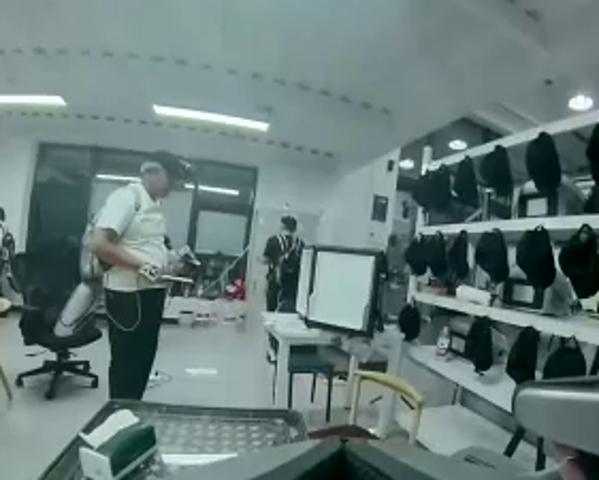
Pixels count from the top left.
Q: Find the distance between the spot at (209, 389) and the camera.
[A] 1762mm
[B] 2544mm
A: [B] 2544mm
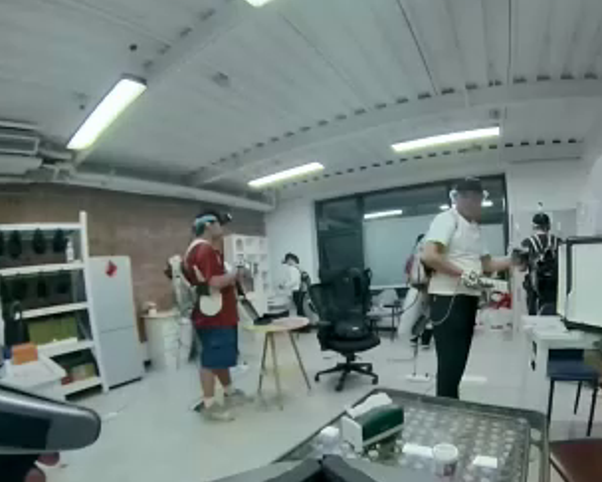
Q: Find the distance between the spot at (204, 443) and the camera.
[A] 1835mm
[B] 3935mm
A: [A] 1835mm
